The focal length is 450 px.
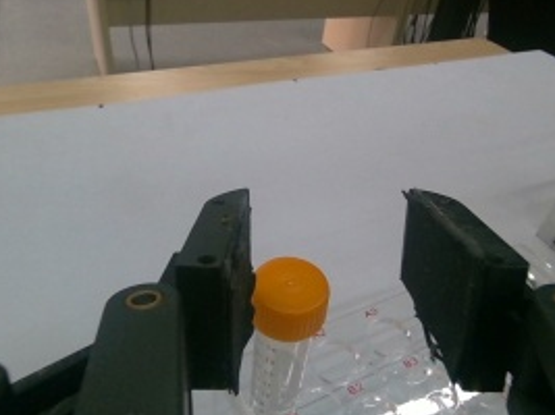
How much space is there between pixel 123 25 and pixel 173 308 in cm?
160.5

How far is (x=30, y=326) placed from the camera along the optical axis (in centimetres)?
23.1

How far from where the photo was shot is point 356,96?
1.547ft

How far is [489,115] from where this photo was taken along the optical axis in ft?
1.537

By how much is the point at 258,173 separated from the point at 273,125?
0.075 meters

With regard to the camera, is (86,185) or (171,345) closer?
(171,345)

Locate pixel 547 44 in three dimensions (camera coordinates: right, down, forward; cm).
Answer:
(77.3, -46.6, 128.2)

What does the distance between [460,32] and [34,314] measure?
160.0 cm

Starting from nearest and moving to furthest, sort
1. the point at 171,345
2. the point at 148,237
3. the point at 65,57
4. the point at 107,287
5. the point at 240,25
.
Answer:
1. the point at 171,345
2. the point at 107,287
3. the point at 148,237
4. the point at 65,57
5. the point at 240,25

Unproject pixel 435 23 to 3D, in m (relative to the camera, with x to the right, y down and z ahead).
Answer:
(0.532, -0.618, 1.518)

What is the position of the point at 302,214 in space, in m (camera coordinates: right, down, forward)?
(0.018, 0.005, 0.320)

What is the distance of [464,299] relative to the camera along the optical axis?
7.9 cm

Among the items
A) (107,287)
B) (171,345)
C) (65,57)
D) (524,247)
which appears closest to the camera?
(171,345)

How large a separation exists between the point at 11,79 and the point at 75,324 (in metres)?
2.005

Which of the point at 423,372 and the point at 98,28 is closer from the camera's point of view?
the point at 423,372

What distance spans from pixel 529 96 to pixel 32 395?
1.886ft

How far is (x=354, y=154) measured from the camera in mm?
387

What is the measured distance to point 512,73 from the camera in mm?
564

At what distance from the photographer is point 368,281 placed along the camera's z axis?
0.278 metres

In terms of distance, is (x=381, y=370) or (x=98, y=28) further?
(x=98, y=28)

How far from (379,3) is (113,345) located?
1884 mm

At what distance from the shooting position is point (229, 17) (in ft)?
5.136

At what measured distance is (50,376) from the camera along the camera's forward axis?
0.066 m
